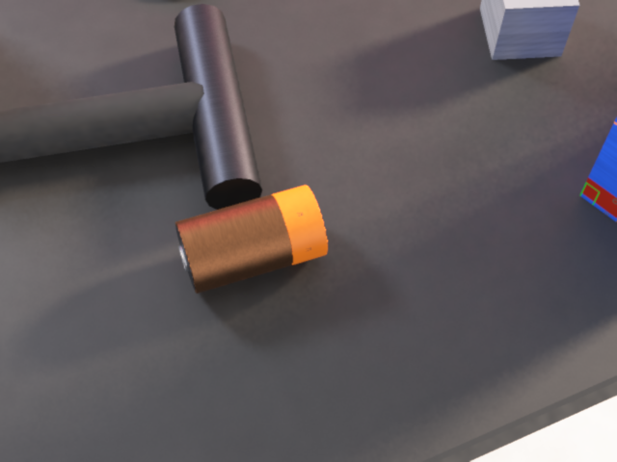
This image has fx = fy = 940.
How far away from the viewer does the battery seen at x=252, y=238 sit? Give it in centimeters. Format: JSON
=> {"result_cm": 40.3}
Would you say the cube seen at x=527, y=27 is behind point x=309, y=195, depth-wise, from the camera's view? Format: JSON
=> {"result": true}
The hammer seen at x=158, y=115 is less than 34 centimetres from camera, true? Format: JSON
=> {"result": false}
Tell me how far into the scene point x=48, y=277 sits, measured from the camera. Give it in centimeters. Format: JSON
=> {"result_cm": 42.7}
Give me the depth of point x=153, y=341. Give it in centimeters. Format: JSON
=> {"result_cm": 41.1}
